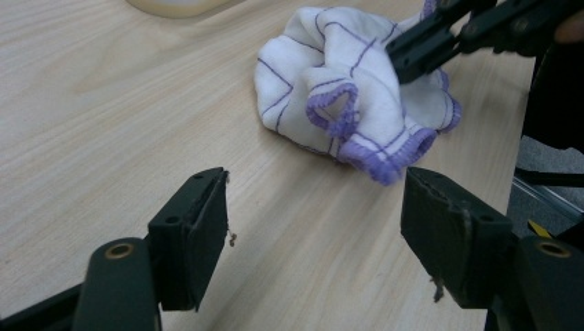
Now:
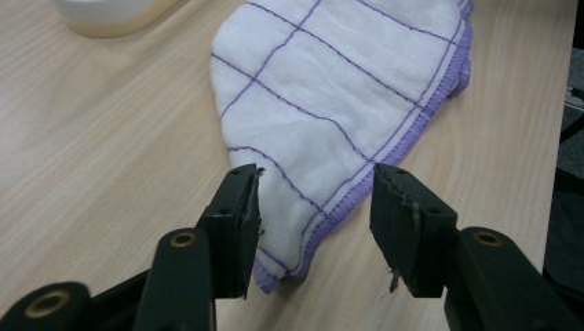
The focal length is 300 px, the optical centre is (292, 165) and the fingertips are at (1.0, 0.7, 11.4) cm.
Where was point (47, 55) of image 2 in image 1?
[101, 16]
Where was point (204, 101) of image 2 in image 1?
[244, 91]
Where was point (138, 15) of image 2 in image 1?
[193, 4]
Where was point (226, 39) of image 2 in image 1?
[273, 50]
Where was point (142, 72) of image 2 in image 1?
[190, 53]
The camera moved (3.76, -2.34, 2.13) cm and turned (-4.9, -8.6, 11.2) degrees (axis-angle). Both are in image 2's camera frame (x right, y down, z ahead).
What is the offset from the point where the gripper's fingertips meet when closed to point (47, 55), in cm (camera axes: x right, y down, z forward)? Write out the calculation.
In image 1: (101, 16)
Lens distortion: small
With the camera's turn undone = (101, 16) rotated by (4.9, 8.6, -11.2) degrees = (127, 32)
Shift in x = 127 − 47 = 80 px
Pixels from centre = 127 − 292 = -165 px
Depth = (focal length × move right − pixels from centre × move ahead) ÷ shift = (300 × 3.76 − (-165) × 2.13) ÷ 80 = (1128 − (-351.45)) ÷ 80 = 1479.45 ÷ 80 = 18.5 cm
Right of the camera ≈ -15.3 cm
Down from the camera ≈ -6.9 cm
Offset = (right, down, depth) − fingertips = (-15.3, -6.9, 18.5) − (1.0, 0.7, 11.4) = (-16.3, -7.6, 7.1) cm
If I closed now, would that point be between the fingertips? no
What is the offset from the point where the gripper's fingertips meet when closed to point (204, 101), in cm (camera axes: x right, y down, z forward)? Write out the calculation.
In image 1: (244, 91)
Lens distortion: small
With the camera's turn undone = (244, 91) rotated by (4.9, 8.6, -11.2) degrees = (273, 71)
Shift in x = 273 − 204 = 69 px
Pixels from centre = 273 − 292 = -19 px
Depth = (focal length × move right − pixels from centre × move ahead) ÷ shift = (300 × 3.76 − (-19) × 2.13) ÷ 69 = (1128 − (-40.47)) ÷ 69 = 1168.47 ÷ 69 = 16.9 cm
Right of the camera = (x − centre x) × depth ÷ focal length = (204 − 292) × 16.9 ÷ 300 = -5.0 cm
Down from the camera = (y − centre y) × depth ÷ focal length = (101 − 165) × 16.9 ÷ 300 = -3.6 cm
Offset = (right, down, depth) − fingertips = (-5.0, -3.6, 16.9) − (1.0, 0.7, 11.4) = (-6.0, -4.3, 5.5) cm
If I closed now, would that point be between the fingertips? no
